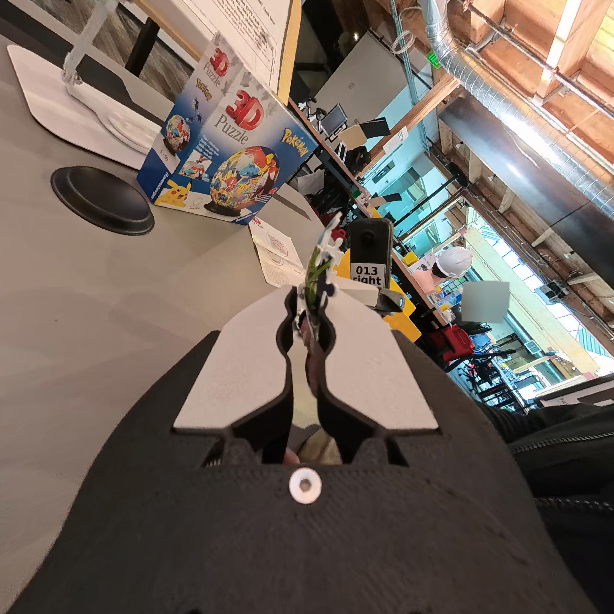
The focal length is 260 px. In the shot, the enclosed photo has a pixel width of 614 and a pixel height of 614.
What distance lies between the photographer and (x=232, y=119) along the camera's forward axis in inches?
11.61

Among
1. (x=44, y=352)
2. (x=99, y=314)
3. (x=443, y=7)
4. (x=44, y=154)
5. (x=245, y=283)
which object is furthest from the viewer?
(x=443, y=7)

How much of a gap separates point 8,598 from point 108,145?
1.370 feet

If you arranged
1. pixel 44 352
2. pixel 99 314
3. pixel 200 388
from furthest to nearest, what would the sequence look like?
pixel 99 314 → pixel 44 352 → pixel 200 388

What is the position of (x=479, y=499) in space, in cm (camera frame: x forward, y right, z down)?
(5.0, 3.4, 3.8)

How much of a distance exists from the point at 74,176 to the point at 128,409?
0.23m

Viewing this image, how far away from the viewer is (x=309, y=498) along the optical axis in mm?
51

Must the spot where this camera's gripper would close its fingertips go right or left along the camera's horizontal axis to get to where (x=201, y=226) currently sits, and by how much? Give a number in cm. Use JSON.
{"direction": "left", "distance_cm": 15.9}

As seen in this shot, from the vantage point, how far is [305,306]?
12.9 centimetres

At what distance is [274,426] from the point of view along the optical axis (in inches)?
2.81

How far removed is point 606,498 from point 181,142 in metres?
0.51

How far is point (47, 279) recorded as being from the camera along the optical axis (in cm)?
19.3

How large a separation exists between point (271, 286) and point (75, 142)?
0.29 metres

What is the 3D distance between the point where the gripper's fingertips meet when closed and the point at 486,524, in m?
0.11

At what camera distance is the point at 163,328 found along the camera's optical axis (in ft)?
0.79

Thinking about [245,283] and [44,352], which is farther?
[245,283]

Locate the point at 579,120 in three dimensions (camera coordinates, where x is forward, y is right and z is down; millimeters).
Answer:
(2987, 3157, -2163)

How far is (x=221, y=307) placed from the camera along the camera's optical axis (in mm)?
315

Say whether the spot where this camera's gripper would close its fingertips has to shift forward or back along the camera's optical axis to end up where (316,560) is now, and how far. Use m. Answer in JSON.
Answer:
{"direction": "back", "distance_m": 0.102}

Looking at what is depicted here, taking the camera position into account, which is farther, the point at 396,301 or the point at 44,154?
the point at 44,154

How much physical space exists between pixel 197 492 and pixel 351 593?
3.0 cm

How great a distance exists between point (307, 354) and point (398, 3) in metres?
6.32

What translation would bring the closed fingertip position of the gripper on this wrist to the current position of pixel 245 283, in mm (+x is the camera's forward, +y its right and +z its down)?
(244, -92, -25)

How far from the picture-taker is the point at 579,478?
0.719 feet

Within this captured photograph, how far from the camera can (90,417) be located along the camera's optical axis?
165 millimetres

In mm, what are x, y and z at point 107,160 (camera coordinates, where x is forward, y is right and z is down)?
(318, -246, -181)

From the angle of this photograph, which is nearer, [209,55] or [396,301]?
[396,301]
